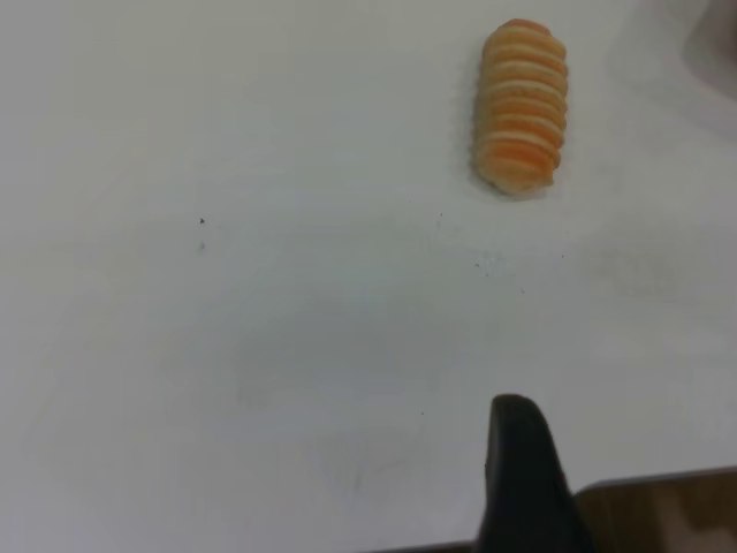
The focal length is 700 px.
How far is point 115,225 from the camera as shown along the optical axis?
49.6 cm

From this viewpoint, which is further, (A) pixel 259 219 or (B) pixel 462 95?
(B) pixel 462 95

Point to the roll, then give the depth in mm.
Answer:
(521, 106), 494 mm

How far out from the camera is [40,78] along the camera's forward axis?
1.807ft

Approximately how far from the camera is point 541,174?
48.4cm

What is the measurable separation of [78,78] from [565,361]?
421 millimetres

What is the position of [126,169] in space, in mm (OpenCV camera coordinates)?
(-182, -84, 516)

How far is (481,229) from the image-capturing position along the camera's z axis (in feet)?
1.64

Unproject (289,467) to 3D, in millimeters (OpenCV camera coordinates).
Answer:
(-52, 110, 426)

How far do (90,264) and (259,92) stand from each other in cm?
18.4

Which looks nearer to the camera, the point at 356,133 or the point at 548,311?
the point at 548,311

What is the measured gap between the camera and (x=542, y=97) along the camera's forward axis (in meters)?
0.50

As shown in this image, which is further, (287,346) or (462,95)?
(462,95)

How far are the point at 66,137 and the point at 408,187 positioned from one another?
25.6 cm

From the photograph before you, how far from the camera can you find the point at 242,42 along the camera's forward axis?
1.877ft

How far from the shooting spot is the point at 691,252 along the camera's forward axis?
0.50 meters

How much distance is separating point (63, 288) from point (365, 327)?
203 mm

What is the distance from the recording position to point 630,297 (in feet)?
1.58
